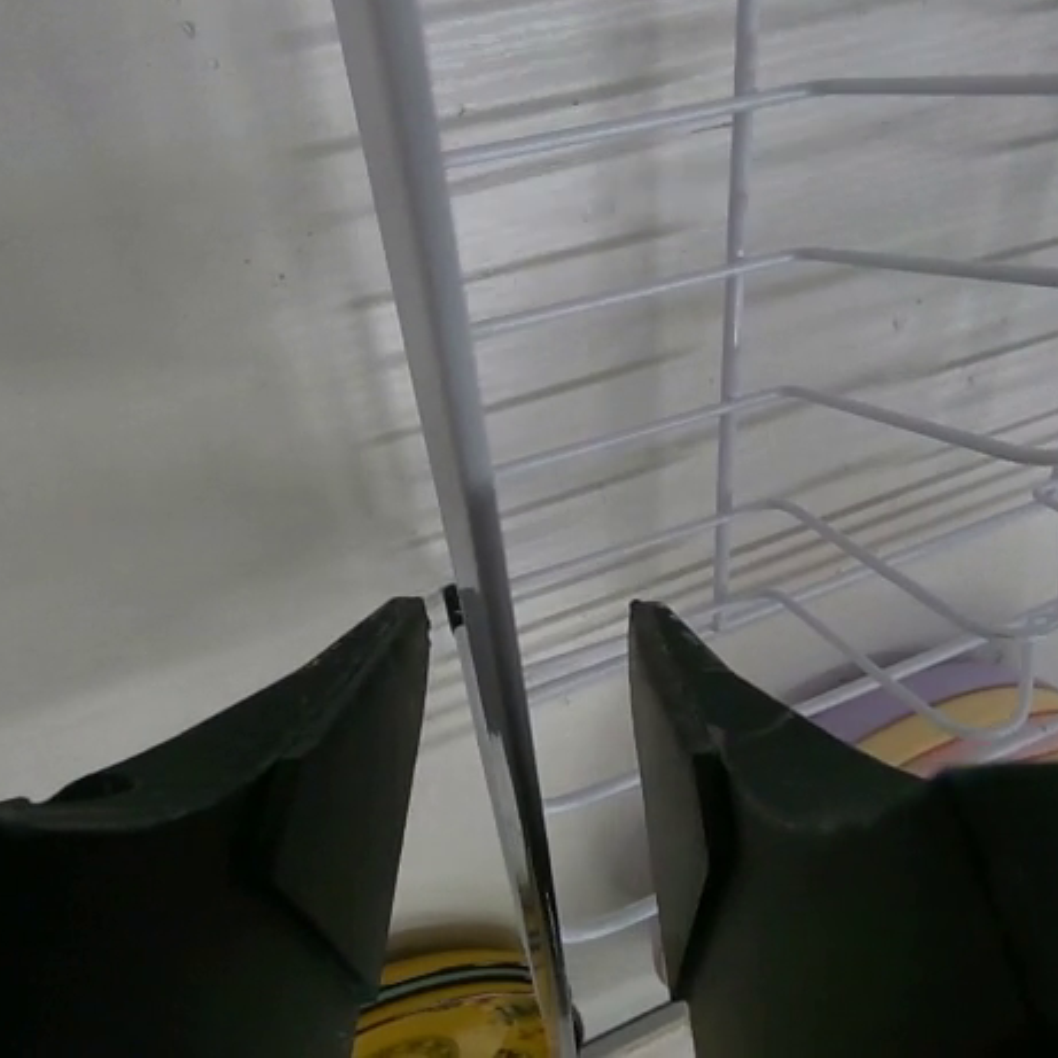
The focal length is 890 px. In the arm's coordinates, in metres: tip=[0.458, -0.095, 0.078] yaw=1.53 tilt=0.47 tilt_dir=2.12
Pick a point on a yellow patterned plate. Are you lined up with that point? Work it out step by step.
Yellow patterned plate: pixel (450, 1001)
Going straight down, the gripper lands at: (429, 459)
Gap right in the image ≈ -0.015 m, ignoring height (the point only appears right of the landing spot because of the viewpoint)
Gap up in the image ≈ -0.212 m
Image right, in the arm's axes = (cos(yaw), sin(yaw)) = (cos(1.53), sin(1.53)) = (0.041, 0.999)
Image up, in the arm's axes = (-sin(yaw), cos(yaw)) = (-0.999, 0.041)
Move = gap right * image right + gap up * image up = -0.015 * (0.041, 0.999) + (-0.212) * (-0.999, 0.041) = (0.211, -0.024) m
Goal = tip + move = (0.458, -0.095) + (0.211, -0.024) = (0.669, -0.119) m
Distance to move = sqrt(0.211^2 + (-0.024)^2) = 0.212 m
Lined up (within 0.02 m)? 0.212 >= 0.02, so no
